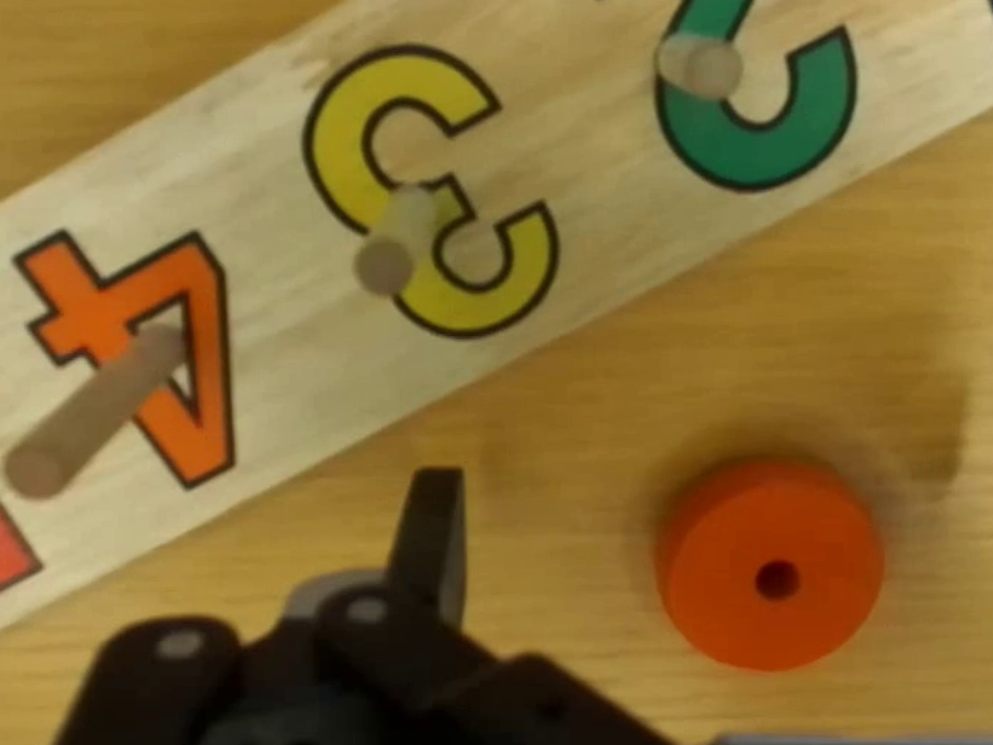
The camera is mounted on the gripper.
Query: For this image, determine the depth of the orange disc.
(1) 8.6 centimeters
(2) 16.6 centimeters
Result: 2
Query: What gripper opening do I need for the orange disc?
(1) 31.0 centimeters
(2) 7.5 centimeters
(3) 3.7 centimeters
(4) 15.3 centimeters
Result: 3
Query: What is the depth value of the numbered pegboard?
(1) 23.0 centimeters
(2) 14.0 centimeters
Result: 2
